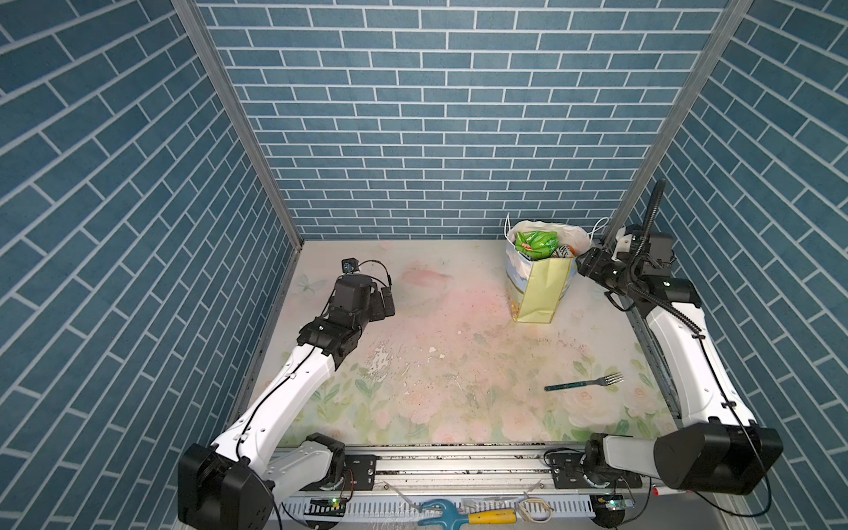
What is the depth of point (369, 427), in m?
0.82
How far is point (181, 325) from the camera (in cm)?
71.4
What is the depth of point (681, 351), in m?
0.47
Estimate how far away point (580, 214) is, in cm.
120.1
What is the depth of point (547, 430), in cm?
81.7
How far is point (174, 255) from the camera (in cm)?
69.6
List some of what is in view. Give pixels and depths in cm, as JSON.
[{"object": "teal handled fork", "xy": [611, 379], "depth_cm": 89.0}]
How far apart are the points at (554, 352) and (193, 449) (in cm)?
84.9
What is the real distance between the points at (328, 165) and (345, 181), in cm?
7.3
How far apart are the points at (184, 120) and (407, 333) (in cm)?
76.0
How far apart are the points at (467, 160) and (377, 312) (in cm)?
57.5
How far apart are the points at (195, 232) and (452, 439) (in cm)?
78.4
